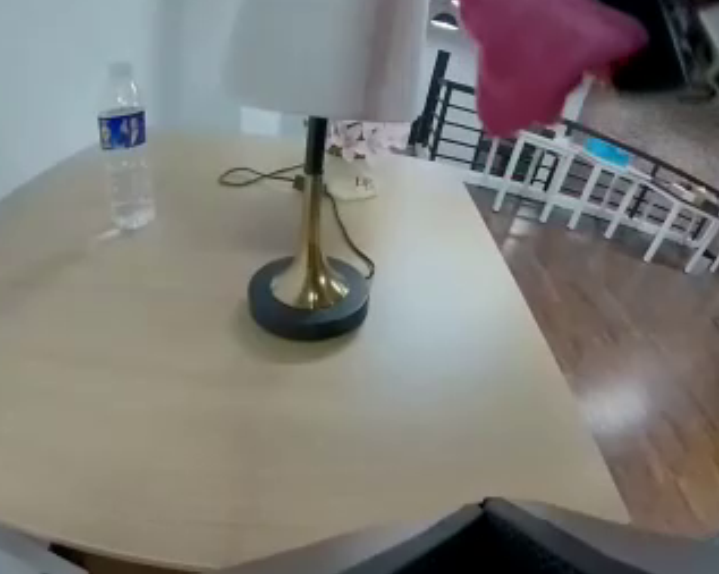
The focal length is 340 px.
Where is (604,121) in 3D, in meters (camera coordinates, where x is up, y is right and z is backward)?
(3.113, 4.008, -4.709)

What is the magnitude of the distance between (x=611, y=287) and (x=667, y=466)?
60.01 inches

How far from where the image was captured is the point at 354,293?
1.274 feet

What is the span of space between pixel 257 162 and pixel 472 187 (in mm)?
3080

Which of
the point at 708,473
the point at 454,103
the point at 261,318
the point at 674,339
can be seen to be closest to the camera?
the point at 261,318

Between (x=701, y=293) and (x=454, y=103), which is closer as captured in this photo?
(x=701, y=293)

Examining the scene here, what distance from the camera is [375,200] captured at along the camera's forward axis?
68.1 cm

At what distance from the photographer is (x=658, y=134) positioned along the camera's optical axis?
12.792 ft

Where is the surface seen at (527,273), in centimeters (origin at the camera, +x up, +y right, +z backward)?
(11.1, 108.2, -205.7)

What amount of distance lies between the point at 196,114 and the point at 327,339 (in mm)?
1276

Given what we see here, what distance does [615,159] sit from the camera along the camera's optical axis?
251.8 cm

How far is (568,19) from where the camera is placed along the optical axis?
11.9cm

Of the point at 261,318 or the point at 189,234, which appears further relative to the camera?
the point at 189,234

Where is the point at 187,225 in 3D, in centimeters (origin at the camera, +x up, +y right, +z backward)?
(9.3, -26.1, -52.9)

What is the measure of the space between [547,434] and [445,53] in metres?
4.508

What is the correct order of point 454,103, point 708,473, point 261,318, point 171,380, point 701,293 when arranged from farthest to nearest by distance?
point 454,103 > point 701,293 > point 708,473 > point 261,318 > point 171,380

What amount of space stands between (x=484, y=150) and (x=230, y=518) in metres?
4.090

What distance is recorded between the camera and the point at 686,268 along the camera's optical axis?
8.524ft

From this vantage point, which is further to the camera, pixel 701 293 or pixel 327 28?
pixel 701 293

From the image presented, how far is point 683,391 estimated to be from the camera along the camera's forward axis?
3.990ft

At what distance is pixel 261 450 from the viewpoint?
0.254 metres

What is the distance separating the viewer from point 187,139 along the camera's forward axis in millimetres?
910

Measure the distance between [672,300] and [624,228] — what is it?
64.57 inches
